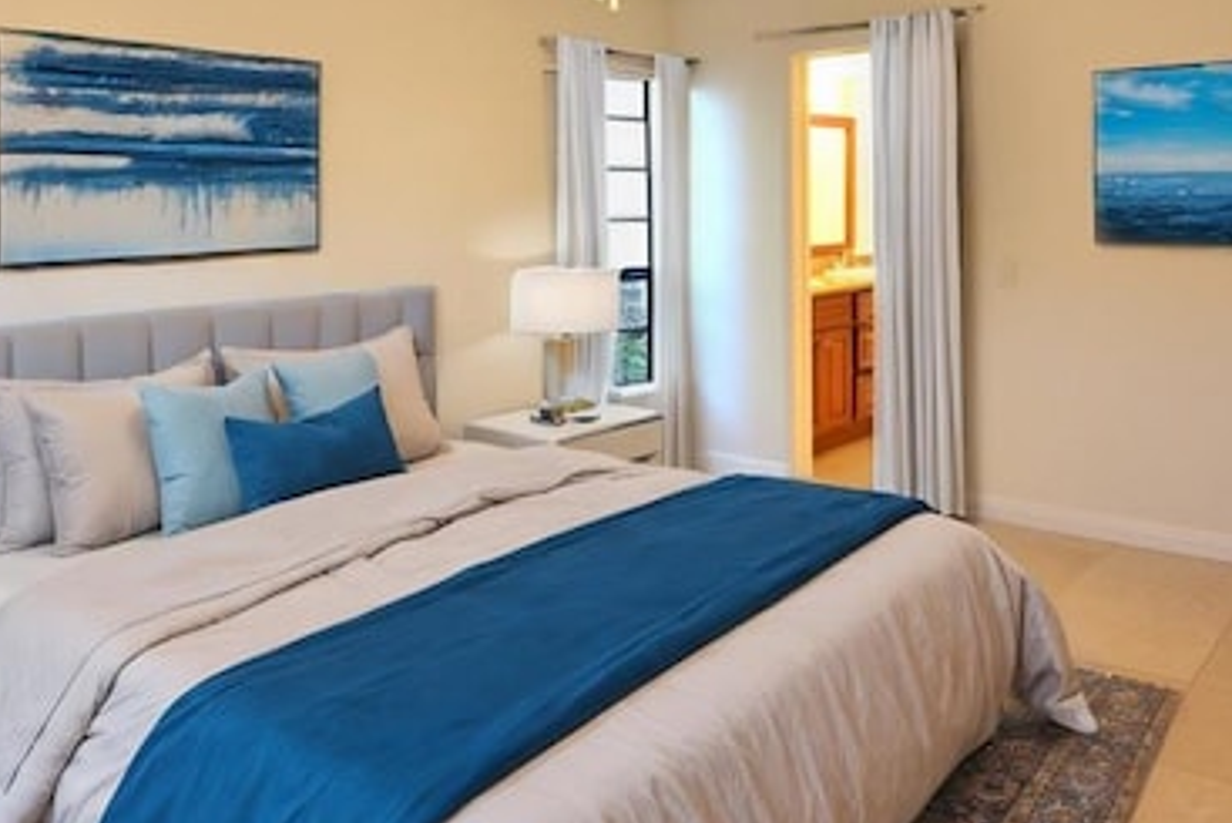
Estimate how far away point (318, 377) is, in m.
3.477
